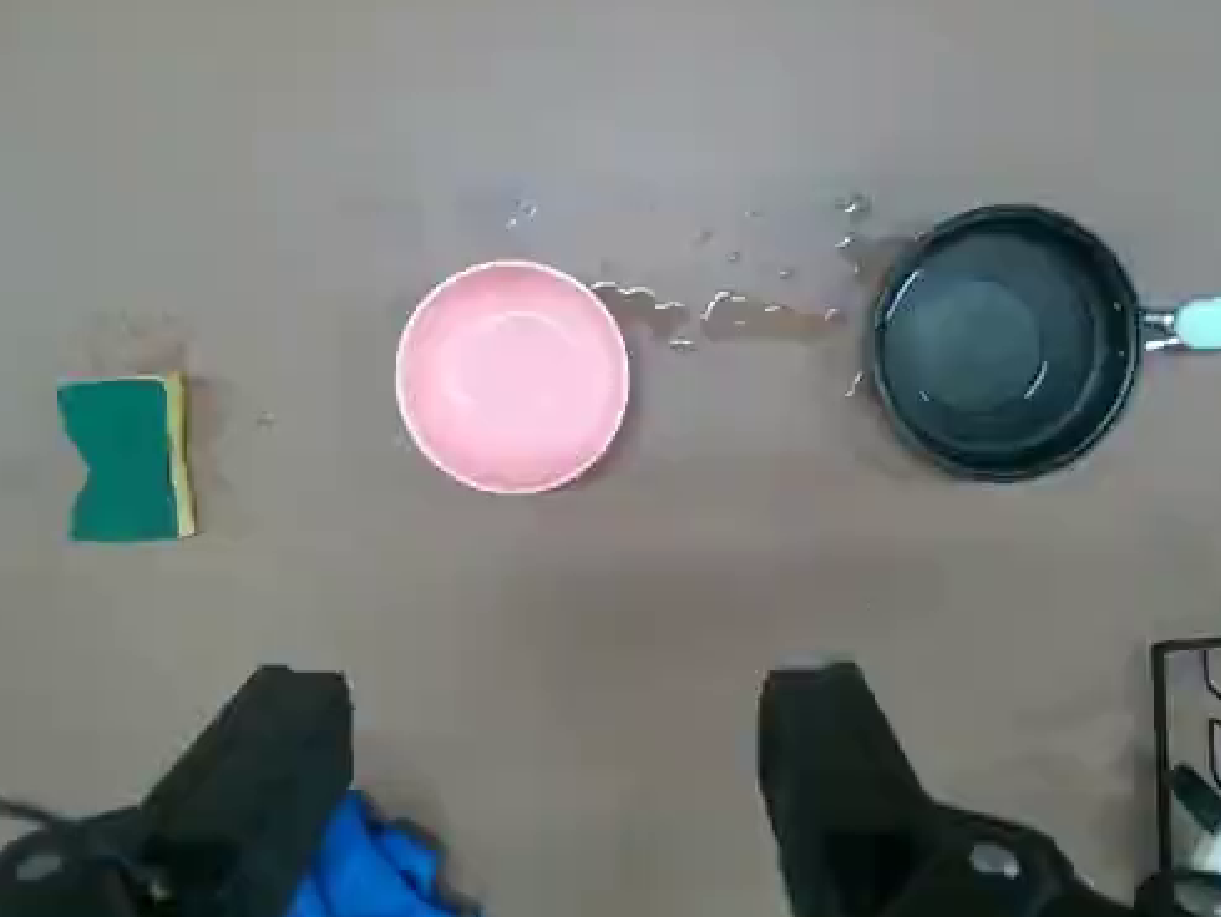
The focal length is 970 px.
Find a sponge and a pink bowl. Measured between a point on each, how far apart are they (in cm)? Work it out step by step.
Sponge: at (125, 422), depth ~ 59.7 cm
Pink bowl: at (512, 377), depth ~ 59.1 cm
Offset across the image ~ 24.3 cm
Depth offset = 59.7 - 59.1 = 0.6 cm
Straight-line distance = sqrt(offset across the image**2 + depth offset**2) = sqrt(24.3**2 + 0.6**2) = 24.3 cm
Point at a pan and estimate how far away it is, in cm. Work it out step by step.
Location: (1010, 340)
Edges: (1007, 204), (1121, 409)
Apparent size = sqrt((1121 - 1007)**2 + (409 - 204)**2) = 235 px
Physical size ~ 14.1 cm
Distance from the camera = focal length * physical size / apparent size = 970 * 14.1 / 235 = 58.2 cm
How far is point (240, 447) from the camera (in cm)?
61.4
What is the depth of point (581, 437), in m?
0.580
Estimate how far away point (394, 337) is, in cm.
60.4
